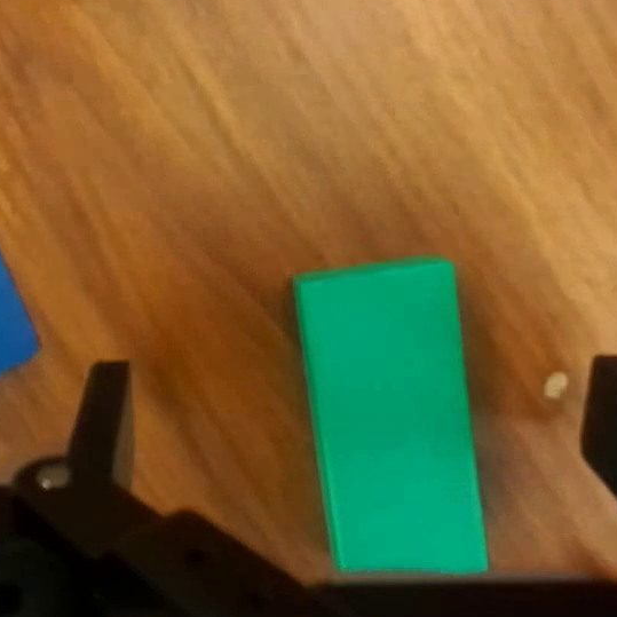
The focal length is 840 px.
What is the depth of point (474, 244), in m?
0.170
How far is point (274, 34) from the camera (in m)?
0.166
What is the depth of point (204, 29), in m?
0.166
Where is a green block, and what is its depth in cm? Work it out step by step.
Pixel: (376, 309)
Edge pixels: (314, 431), (468, 413)
Size in pixels = √((468 - 314)² + (431 - 413)²) = 155 px
Actual size ≈ 2.8 cm
Depth = focal length × actual size / size in pixels = 840 × 2.8 / 155 = 15.2 cm
